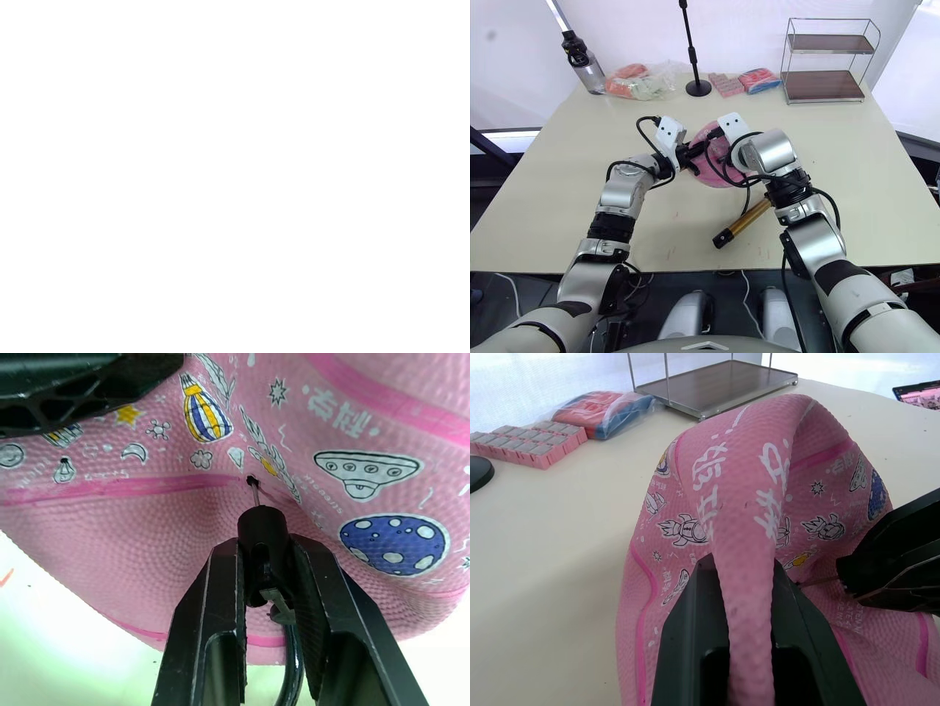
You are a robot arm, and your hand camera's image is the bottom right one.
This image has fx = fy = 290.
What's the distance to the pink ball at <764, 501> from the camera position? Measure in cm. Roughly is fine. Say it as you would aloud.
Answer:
Six centimetres.
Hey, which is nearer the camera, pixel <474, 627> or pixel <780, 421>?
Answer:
Pixel <780, 421>.
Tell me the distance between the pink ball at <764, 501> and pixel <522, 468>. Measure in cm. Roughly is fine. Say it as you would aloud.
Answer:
Forty centimetres.
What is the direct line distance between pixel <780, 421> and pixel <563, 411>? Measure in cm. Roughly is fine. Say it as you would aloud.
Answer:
Forty-six centimetres.
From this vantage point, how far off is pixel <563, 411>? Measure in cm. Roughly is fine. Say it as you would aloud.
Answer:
Forty-four centimetres.
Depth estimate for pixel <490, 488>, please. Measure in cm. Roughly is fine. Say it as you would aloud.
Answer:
Thirty-three centimetres.
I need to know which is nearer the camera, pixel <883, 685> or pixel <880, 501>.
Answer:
Pixel <883, 685>.
